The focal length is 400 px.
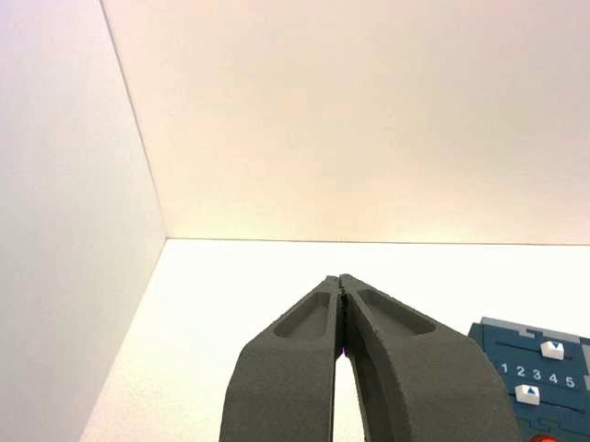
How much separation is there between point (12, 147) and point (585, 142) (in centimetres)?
66.2

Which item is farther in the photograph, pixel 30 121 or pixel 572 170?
pixel 572 170

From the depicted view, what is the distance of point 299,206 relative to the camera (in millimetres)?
633

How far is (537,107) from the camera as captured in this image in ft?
1.643

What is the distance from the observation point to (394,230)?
2.119 ft

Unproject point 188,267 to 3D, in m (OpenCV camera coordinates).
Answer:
(-0.166, 0.073, 0.635)

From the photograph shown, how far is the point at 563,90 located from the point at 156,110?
534mm

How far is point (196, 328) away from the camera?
546mm

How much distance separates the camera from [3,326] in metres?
0.341

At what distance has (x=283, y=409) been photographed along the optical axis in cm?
6.9

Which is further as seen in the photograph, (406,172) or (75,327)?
(406,172)

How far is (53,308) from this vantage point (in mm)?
402

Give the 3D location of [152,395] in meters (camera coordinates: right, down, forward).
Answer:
(-0.167, 0.206, 0.475)

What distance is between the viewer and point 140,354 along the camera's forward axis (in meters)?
0.519

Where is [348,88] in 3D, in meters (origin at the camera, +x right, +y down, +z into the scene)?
(0.070, -0.171, 0.512)

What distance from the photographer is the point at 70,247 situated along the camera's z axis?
1.408 feet

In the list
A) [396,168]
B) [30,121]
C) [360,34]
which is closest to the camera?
[30,121]

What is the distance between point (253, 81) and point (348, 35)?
0.132m

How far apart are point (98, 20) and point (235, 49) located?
160mm

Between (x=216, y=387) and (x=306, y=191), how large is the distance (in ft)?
0.988

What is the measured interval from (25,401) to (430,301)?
0.478 m

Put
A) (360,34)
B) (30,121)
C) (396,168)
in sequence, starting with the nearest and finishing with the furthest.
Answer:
(30,121) → (360,34) → (396,168)

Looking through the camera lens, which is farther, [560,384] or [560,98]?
[560,98]
